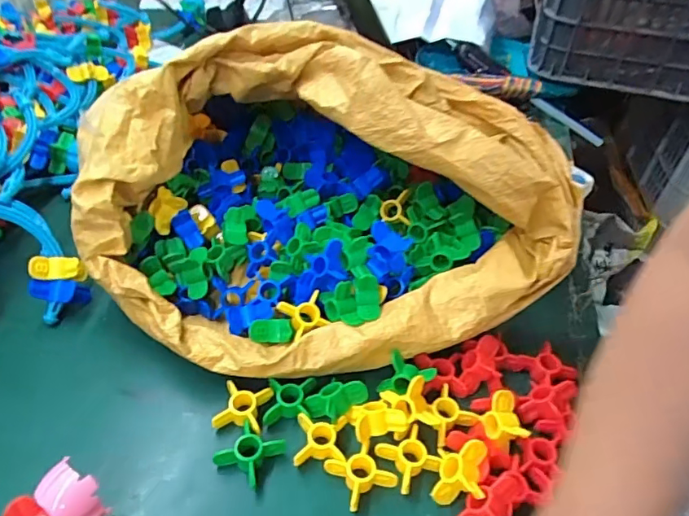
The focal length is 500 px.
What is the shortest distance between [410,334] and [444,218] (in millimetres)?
146

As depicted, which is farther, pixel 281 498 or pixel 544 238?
pixel 544 238

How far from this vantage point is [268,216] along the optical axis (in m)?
0.526

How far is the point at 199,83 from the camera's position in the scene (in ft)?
1.528

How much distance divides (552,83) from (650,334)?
61.9 centimetres

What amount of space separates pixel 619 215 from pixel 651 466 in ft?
2.759

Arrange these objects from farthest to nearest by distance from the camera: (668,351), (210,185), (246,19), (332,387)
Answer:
(246,19) > (210,185) > (332,387) > (668,351)

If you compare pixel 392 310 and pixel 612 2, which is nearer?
pixel 392 310

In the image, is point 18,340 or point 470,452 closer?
point 470,452

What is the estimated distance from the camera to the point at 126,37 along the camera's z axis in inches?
32.03

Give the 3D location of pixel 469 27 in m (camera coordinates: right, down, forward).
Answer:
(0.211, -0.390, 0.853)

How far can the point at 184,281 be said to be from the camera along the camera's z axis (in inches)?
20.32

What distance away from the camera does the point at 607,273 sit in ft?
3.442

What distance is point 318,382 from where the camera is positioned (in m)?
0.465

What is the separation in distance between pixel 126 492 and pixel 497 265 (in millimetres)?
368

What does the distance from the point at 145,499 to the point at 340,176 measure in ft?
1.220

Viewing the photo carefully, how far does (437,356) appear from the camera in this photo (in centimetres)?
47.7

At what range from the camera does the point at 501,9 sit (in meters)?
0.912

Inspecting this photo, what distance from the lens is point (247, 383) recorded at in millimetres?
439

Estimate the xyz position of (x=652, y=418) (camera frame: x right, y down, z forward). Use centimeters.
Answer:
(17.1, 8.9, 28.0)

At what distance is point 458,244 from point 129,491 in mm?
373

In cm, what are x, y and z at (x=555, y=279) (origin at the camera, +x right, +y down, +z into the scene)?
(19.8, 2.0, 47.4)

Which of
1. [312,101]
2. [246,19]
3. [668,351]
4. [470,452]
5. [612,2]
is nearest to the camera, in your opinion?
[668,351]
